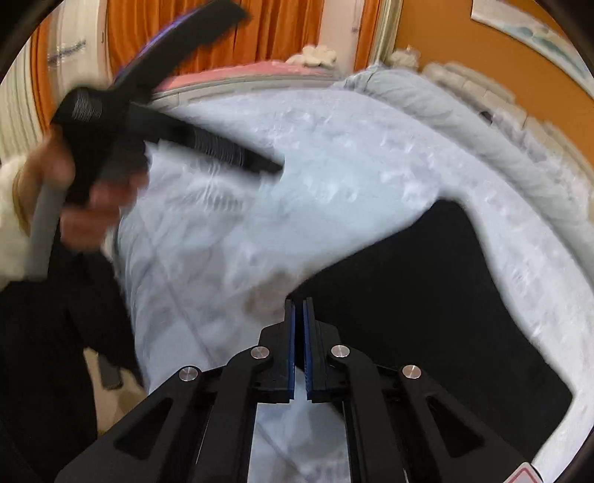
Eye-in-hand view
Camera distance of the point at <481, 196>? 39.8 centimeters
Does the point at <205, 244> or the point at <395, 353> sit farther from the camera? the point at <205, 244>
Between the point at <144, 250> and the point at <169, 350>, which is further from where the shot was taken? the point at <144, 250>
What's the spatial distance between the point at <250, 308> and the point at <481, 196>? 53.9 centimeters
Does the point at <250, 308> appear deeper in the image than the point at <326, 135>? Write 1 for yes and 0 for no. 0
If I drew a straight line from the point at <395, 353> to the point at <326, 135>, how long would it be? 44.8 centimeters
